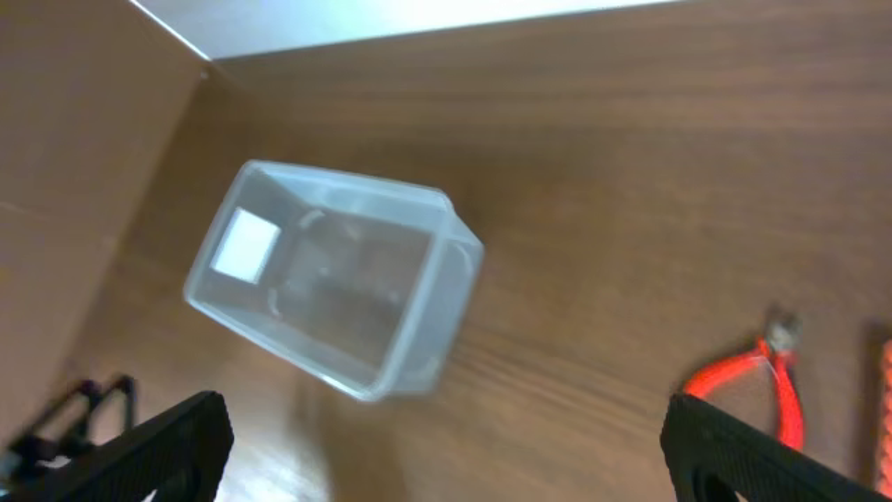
Question: Grasp planning: width of the container in cm? No need to be exact.
Answer: about 19cm

Question: please estimate depth for the container
(in cm) No need to be exact.
Answer: about 56cm

